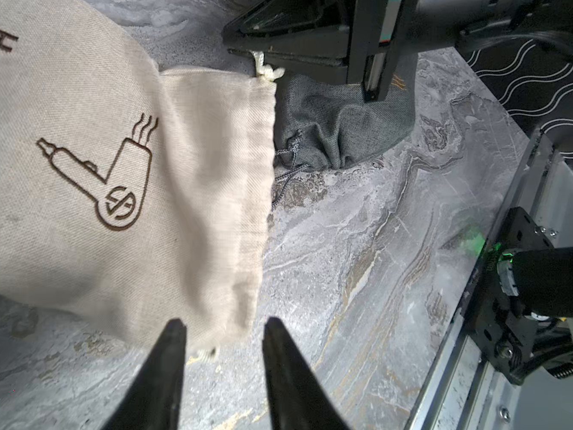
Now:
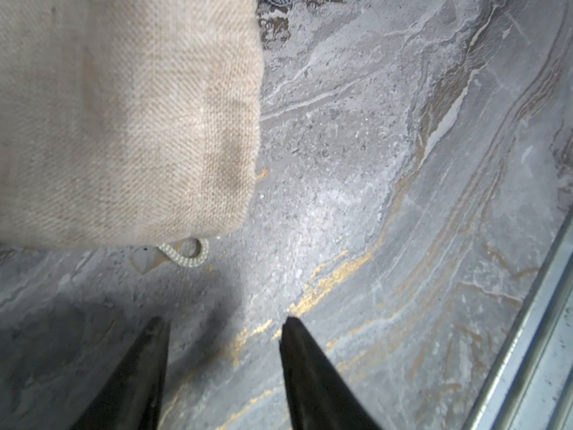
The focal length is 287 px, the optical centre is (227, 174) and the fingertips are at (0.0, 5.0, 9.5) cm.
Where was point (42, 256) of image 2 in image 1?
[127, 351]
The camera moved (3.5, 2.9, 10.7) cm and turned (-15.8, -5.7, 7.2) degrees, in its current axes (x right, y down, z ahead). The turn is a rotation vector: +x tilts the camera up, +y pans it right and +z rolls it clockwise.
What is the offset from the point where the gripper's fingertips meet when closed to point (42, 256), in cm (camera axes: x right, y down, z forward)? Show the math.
Match in image 1: (127, 351)
Lens distortion: small
Corrected for the turn = (127, 351) rotated by (15.8, 5.7, -7.2) degrees = (183, 260)
Shift in x = 183 - 42 = 141 px
Pixels from centre = 183 - 227 = -44 px
Depth = (focal length * move right - pixels from centre * move ahead) / shift = (287 * 3.5 - (-44) * 10.7) / 141 = (1004.5 - (-470.8)) / 141 = 1475.3 / 141 = 10.5 cm
Right of the camera ~ -6.8 cm
Down from the camera ~ 2.8 cm
From the fingertips = (right, down, depth) - fingertips = (-6.8, 2.8, 10.5) - (0.0, 5.0, 9.5) = (-6.8, -2.2, 1.0) cm
Would closing now pinch that exact spot? no
